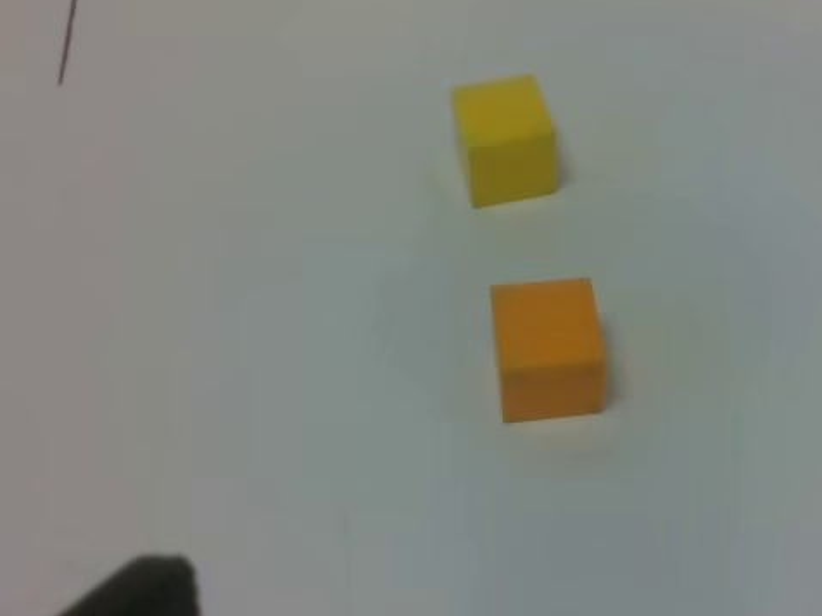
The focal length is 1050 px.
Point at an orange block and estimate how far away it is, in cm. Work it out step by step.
Pixel: (548, 351)
Endpoints: (544, 282), (557, 418)
Apparent size = √((557 - 544)² + (418 - 282)²) = 137 px
Actual size ≈ 5.4 cm
Distance = focal length × actual size / apparent size = 1050 × 5.4 / 137 = 41.4 cm
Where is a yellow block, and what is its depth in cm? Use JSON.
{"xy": [505, 138], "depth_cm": 46.0}
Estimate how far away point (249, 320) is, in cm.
44.6
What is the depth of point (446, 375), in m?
0.430
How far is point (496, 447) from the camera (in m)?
0.408
